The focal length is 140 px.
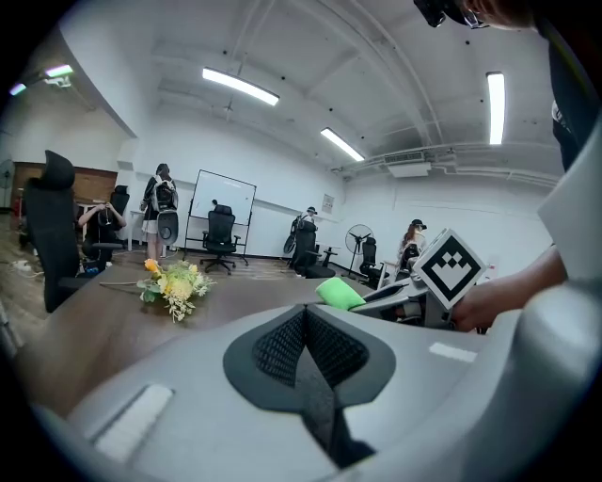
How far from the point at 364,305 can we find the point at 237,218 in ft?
9.496

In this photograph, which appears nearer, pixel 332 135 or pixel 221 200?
pixel 332 135

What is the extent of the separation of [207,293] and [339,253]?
4.216 meters

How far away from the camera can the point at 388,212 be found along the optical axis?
129.85 inches

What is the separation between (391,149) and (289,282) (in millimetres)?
3753

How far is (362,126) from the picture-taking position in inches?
91.55

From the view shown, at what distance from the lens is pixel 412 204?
281.9 cm

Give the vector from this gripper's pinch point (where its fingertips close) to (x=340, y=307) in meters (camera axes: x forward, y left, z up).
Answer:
(0.102, -0.053, -0.060)

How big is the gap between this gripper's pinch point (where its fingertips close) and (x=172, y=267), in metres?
0.376

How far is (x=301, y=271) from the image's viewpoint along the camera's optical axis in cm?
191.3

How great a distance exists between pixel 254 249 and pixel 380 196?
3565mm

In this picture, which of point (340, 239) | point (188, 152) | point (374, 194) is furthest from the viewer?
point (340, 239)

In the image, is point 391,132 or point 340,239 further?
point 340,239

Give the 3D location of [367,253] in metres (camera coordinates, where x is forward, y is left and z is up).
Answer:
(2.827, -1.355, -0.346)

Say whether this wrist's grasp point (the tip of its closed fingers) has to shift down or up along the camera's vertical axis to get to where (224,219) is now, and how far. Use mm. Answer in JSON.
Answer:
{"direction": "up", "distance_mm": 371}

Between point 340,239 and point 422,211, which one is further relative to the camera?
point 340,239

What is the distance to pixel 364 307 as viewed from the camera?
0.618ft

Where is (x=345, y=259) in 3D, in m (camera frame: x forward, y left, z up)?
(4.113, -1.277, -0.660)

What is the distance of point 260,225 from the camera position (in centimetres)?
326.0

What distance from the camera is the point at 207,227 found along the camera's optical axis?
98.46 inches

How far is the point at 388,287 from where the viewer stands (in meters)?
0.215

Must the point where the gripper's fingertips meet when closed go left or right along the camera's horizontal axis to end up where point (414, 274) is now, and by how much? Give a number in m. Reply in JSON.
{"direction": "right", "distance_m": 0.147}

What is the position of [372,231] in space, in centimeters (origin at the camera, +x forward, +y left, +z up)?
(356.7, -187.2, 16.6)

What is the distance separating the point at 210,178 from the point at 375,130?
3395mm

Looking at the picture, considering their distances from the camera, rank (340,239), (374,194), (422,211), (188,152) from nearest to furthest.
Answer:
(188,152), (422,211), (374,194), (340,239)

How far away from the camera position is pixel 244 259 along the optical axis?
2859 millimetres

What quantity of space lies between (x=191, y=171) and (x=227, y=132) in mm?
1124
